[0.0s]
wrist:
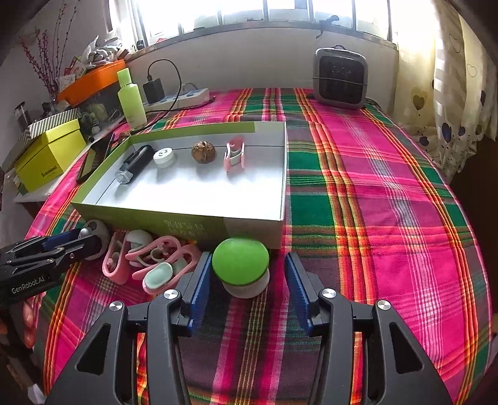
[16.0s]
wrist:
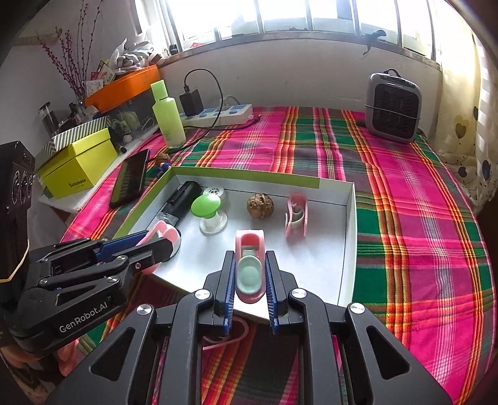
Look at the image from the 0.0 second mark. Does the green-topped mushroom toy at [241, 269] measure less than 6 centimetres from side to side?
Yep.
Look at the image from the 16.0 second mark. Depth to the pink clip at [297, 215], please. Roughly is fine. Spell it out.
Nineteen centimetres.
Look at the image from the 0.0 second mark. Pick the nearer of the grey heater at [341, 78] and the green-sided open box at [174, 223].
The green-sided open box.
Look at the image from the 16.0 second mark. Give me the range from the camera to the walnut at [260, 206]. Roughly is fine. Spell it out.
Twenty centimetres.
